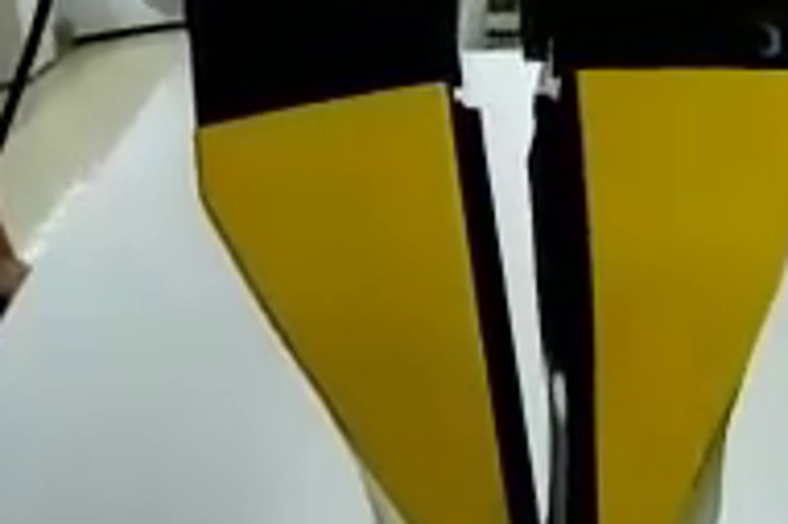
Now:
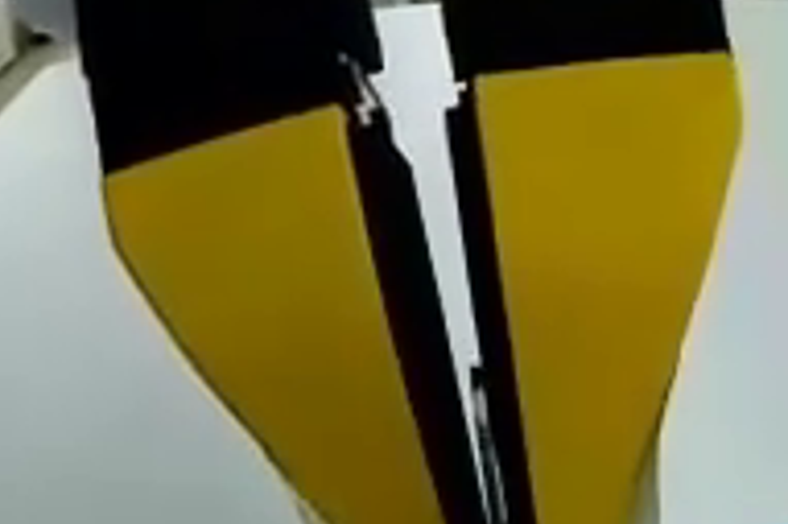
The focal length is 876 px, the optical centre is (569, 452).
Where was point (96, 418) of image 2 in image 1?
hidden
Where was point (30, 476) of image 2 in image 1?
[317, 506]
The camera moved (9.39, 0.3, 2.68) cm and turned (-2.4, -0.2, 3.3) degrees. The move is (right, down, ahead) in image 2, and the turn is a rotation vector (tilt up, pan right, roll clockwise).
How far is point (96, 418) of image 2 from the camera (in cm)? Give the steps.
Same point in image 1: hidden, so can't triangulate
Depth by eye ≈ 26.4 cm
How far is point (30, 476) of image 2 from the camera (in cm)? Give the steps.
Same point in image 1: (317, 506)
Lens distortion: too large to triangulate
Depth by eye ≈ 24.2 cm
